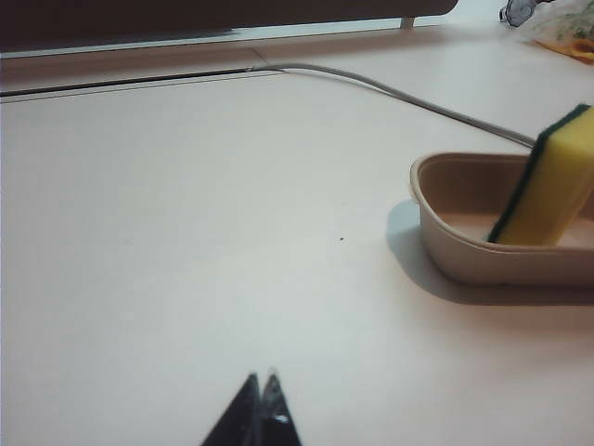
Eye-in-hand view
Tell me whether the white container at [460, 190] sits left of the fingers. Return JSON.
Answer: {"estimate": false}
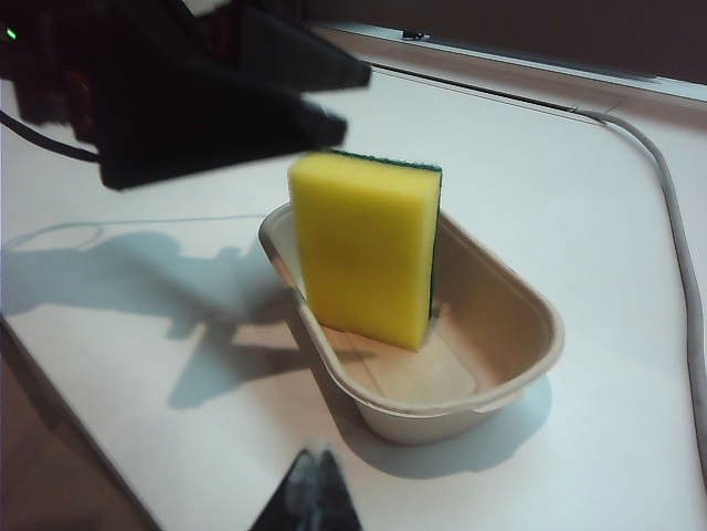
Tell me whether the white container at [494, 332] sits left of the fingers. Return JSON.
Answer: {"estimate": false}
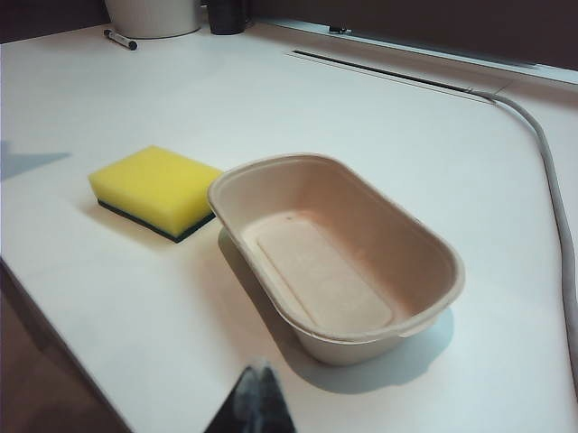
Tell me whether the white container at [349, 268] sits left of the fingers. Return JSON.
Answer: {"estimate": false}
